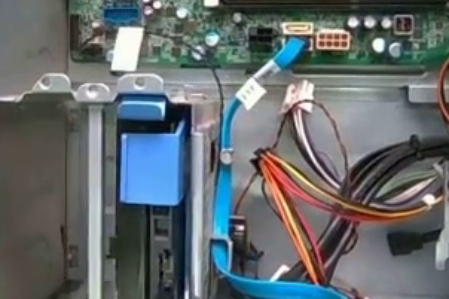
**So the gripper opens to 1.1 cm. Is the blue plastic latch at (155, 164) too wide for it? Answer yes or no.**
yes

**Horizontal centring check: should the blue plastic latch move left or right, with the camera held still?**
right

